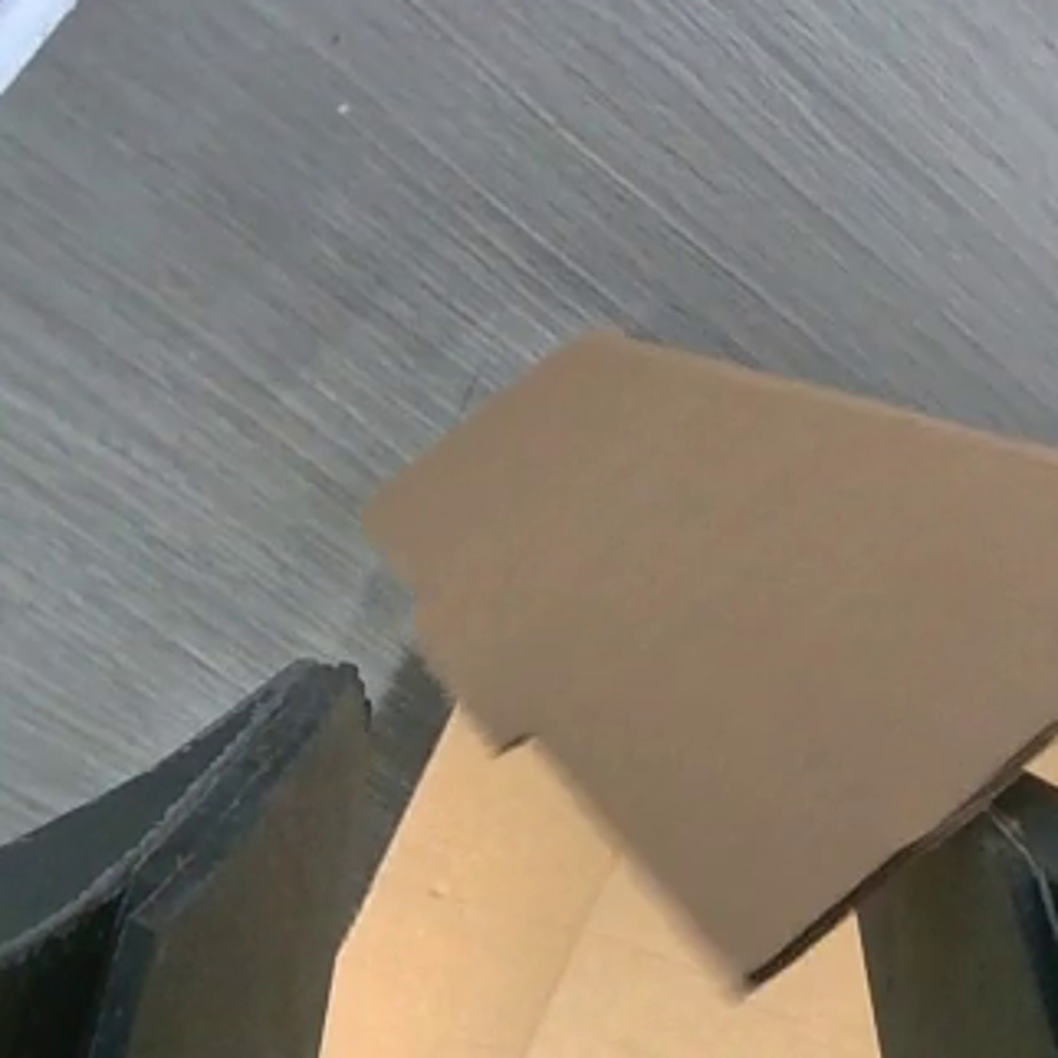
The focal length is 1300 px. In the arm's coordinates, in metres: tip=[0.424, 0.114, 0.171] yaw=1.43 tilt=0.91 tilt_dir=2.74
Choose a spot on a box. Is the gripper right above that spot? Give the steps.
Box: pixel (750, 625)
Going straight down, the gripper lands at: (598, 700)
Gap right in the picture ≈ 0.014 m
Gap up in the picture ≈ 0.009 m
Picture right, in the arm's axes = (cos(yaw), sin(yaw)) = (cos(1.43), sin(1.43)) = (0.140, 0.990)
Picture up, in the arm's axes = (-sin(yaw), cos(yaw)) = (-0.990, 0.140)
Move = gap right × picture right + gap up × picture up = 0.014 × (0.140, 0.990) + 0.009 × (-0.990, 0.140) = (-0.007, 0.015) m
New position = tip + move = (0.424, 0.114) + (-0.007, 0.015) = (0.417, 0.129) m
Distance to move = √((-0.007)² + 0.015²) = 0.017 m
Lined up (within 0.02 m)? 0.017 < 0.02, so yes
